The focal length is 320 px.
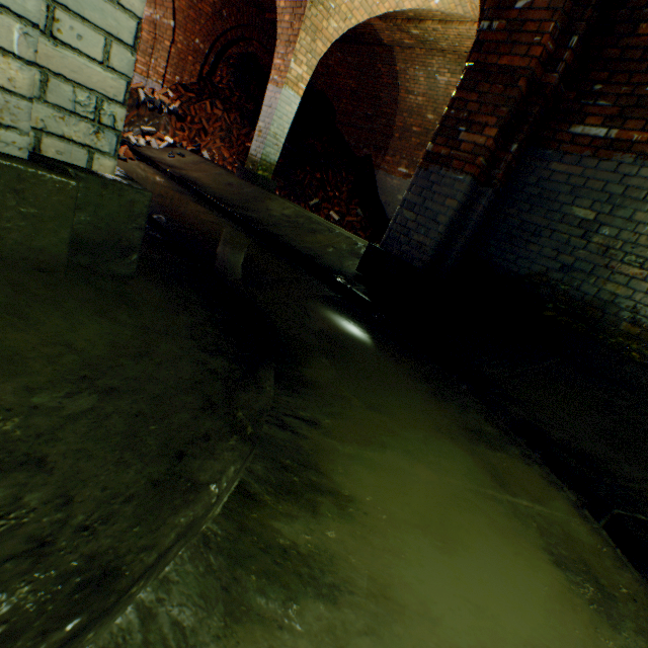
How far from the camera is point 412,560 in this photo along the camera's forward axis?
101cm

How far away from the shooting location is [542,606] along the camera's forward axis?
1.06 meters

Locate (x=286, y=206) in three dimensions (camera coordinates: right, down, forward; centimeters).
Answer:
(-68, -210, 578)

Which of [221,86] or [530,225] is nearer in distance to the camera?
[530,225]

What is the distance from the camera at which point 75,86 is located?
3.65 ft

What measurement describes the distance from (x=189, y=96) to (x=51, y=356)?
11172 millimetres

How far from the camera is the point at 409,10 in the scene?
6.47m

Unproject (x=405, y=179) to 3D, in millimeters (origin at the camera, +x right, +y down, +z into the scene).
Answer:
(2494, -4415, 9914)

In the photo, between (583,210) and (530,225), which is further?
(530,225)

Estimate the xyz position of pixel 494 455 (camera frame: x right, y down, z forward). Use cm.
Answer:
(96, 74, 182)

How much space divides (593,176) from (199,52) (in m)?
10.6

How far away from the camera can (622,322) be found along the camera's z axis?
118 inches

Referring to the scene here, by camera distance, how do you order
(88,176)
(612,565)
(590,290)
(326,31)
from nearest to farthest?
(88,176) → (612,565) → (590,290) → (326,31)

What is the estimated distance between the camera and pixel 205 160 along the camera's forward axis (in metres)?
7.47

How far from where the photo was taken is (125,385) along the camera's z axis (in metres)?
0.96

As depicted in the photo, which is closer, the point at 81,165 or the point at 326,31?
the point at 81,165

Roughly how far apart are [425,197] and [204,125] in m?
8.35

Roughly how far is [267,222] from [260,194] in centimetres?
140

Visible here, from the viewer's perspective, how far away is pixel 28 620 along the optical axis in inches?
19.5

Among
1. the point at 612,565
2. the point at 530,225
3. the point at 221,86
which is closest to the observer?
the point at 612,565

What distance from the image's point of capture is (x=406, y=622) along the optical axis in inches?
33.1

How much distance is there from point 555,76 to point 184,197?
4730mm

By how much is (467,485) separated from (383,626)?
826 millimetres
